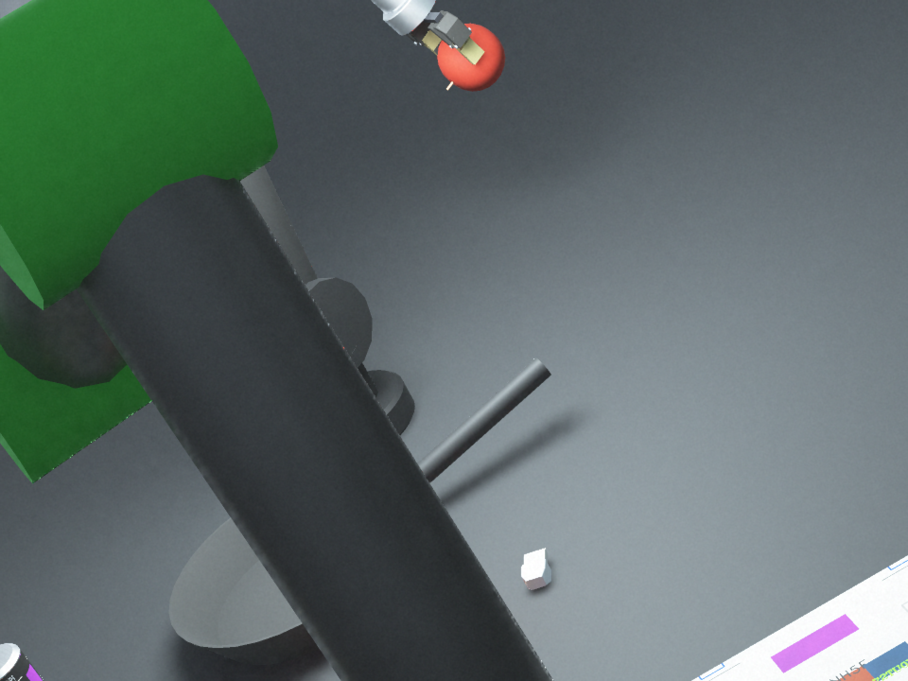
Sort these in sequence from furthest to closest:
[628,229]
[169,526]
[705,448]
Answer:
1. [628,229]
2. [169,526]
3. [705,448]

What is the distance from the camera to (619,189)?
1.876m

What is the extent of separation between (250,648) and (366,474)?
0.764m

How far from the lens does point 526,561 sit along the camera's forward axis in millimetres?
1313

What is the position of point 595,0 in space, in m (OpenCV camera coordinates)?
(0.222, -0.535, 2.513)

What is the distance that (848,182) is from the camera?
1643 millimetres

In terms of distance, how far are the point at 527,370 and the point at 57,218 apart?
92.3 cm

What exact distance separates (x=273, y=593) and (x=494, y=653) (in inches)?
33.09

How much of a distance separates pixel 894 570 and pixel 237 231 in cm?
69.4

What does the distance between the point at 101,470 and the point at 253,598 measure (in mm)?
458

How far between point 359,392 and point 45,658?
103.4 cm

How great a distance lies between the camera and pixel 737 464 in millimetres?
1319

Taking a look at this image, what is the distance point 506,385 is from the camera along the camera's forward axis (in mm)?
1456

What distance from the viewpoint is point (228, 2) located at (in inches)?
145.92

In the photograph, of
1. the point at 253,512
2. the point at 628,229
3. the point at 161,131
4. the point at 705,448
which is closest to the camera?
the point at 161,131

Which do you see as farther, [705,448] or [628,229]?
[628,229]

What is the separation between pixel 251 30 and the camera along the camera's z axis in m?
3.370

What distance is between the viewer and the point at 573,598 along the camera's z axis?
126.6cm

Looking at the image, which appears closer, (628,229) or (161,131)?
(161,131)

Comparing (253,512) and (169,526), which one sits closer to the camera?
(253,512)

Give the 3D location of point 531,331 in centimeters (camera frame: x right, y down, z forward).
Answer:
(8.1, -0.9, 167.7)

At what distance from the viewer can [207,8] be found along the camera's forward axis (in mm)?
571

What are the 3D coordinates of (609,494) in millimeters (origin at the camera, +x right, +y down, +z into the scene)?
(133, 131, 1365)
